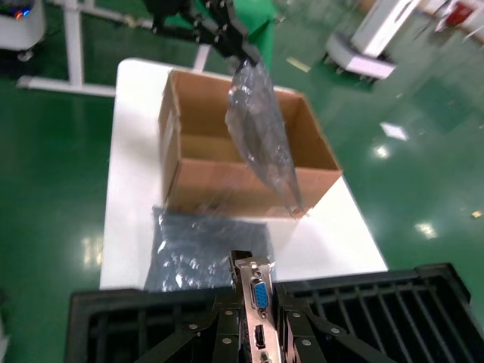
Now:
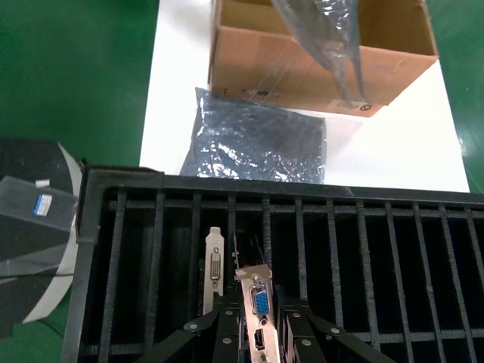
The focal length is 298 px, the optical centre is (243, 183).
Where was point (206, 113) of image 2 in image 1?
[165, 230]
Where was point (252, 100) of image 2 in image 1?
[204, 213]
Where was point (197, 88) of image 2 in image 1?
[153, 208]
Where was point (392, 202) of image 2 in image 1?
[339, 288]
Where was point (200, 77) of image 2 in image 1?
[152, 196]
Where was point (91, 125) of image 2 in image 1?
[9, 251]
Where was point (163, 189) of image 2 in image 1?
[145, 307]
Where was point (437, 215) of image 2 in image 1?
[374, 293]
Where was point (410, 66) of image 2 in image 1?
[324, 178]
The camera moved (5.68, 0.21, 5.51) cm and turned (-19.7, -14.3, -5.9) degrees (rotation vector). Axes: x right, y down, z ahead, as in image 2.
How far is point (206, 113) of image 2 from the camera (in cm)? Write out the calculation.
Same point in image 1: (165, 230)
Lens distortion: small
Without the rotation = (165, 230) rotated by (19.7, 14.3, 5.9) degrees = (242, 122)
Shift in x = 242 - 206 = 36 px
Pixels from centre = 242 - 243 = -1 px
Depth = (focal length × move right - pixels from centre × move ahead) / shift = (298 × 5.68 - (-1) × 5.51) / 36 = (1692.64 - (-5.51)) / 36 = 1698.15 / 36 = 47.2 cm
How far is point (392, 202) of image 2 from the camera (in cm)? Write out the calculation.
Same point in image 1: (339, 288)
Lens distortion: small
Without the rotation = (339, 288) rotated by (19.7, 14.3, 5.9) degrees = (413, 200)
Shift in x = 413 - 392 = 21 px
Pixels from centre = 413 - 243 = 170 px
Depth = (focal length × move right - pixels from centre × move ahead) / shift = (298 × 5.68 - 170 × 5.51) / 21 = (1692.64 - 936.7) / 21 = 755.94 / 21 = 36.0 cm
